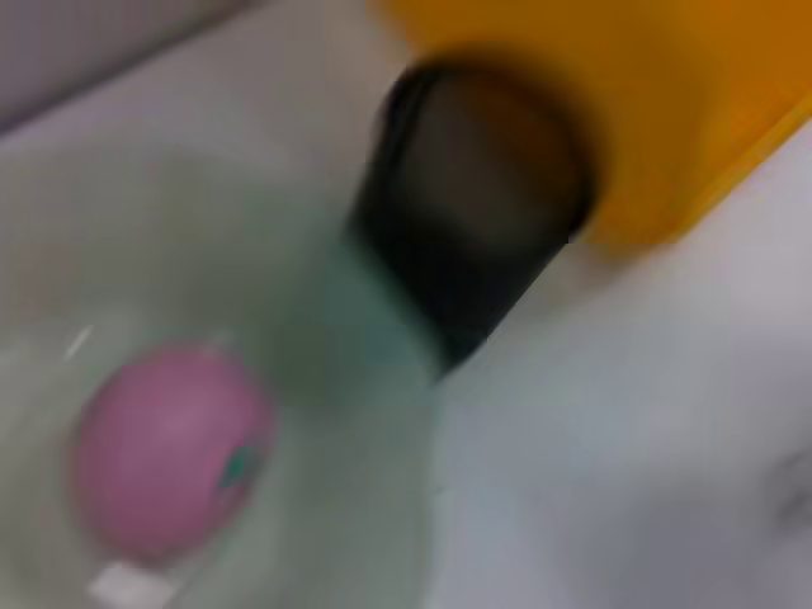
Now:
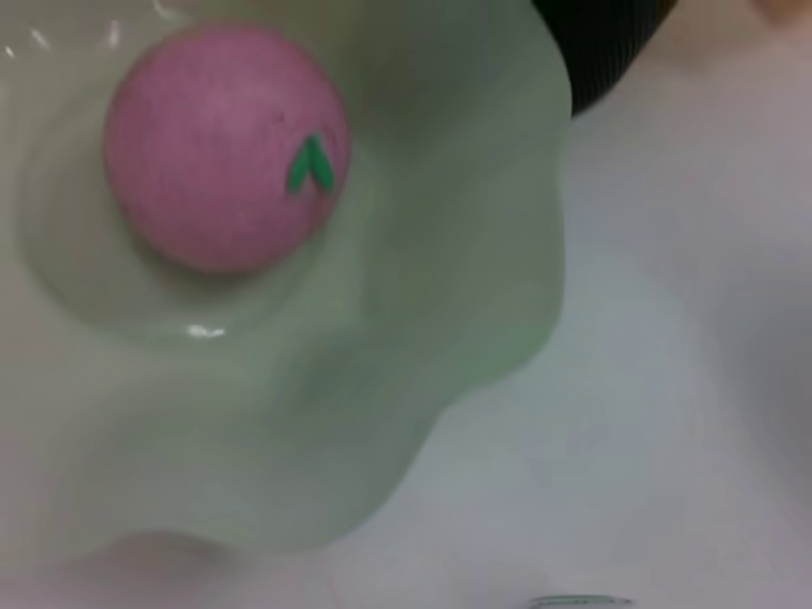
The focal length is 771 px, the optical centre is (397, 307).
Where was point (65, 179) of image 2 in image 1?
[89, 394]
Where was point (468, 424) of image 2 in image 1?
[436, 586]
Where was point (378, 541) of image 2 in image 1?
out of view
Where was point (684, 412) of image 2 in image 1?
[616, 562]
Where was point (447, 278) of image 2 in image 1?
[412, 468]
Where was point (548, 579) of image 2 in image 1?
out of view
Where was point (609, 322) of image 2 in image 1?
[549, 486]
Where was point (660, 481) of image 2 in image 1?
out of view
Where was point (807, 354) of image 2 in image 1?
[715, 503]
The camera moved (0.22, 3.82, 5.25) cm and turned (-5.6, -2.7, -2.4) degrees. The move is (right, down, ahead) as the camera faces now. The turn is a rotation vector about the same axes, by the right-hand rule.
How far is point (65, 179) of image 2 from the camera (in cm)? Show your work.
Match in image 1: (89, 394)
Lens distortion: small
With the camera's turn undone = (89, 394) rotated by (5.6, 2.7, 2.4) degrees = (130, 306)
Parallax in y = 306 - 179 = 127 px
Pixels from centre = 306 - 307 = -1 px
Depth = (focal length × move down - pixels from centre × move ahead) / parallax = (771 × 3.82 - (-1) × 5.25) / 127 = (2945.22 - (-5.25)) / 127 = 2950.47 / 127 = 23.2 cm
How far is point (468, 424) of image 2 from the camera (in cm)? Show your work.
Match in image 1: (436, 586)
Lens distortion: small
With the camera's turn undone = (436, 586) rotated by (5.6, 2.7, 2.4) degrees = (461, 506)
Parallax in y = 506 - 424 = 82 px
Pixels from centre = 506 - 307 = 199 px
Depth = (focal length × move down - pixels from centre × move ahead) / parallax = (771 × 3.82 - 199 × 5.25) / 82 = (2945.22 - 1044.75) / 82 = 1900.47 / 82 = 23.2 cm
